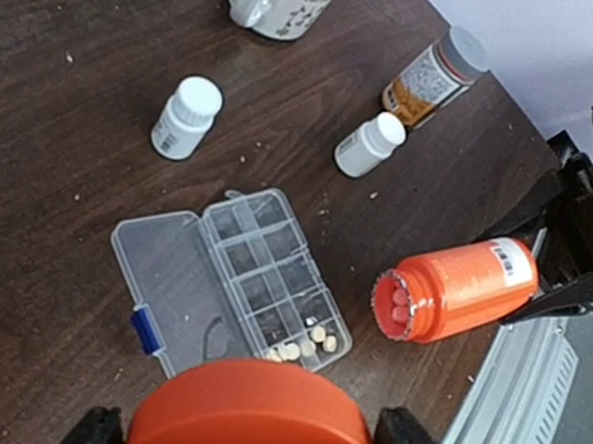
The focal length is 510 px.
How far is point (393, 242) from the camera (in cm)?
41.3
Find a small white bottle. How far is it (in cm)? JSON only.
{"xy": [187, 117], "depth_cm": 31.7}
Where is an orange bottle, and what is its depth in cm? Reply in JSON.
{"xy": [441, 295], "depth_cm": 25.9}
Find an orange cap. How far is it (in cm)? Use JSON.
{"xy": [240, 438], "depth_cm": 7.4}
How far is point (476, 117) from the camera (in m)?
0.571
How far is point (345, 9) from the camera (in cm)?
54.8
